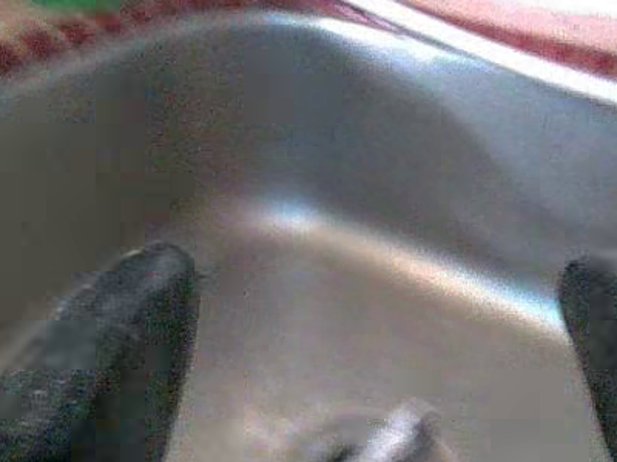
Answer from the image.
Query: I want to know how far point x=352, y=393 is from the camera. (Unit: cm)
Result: 32.6
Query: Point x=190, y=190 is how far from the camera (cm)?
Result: 38.6
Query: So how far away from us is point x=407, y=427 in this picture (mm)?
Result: 309
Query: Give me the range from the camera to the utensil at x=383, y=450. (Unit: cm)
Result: 30.0
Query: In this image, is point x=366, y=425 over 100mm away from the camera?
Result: yes
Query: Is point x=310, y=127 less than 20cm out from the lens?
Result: no
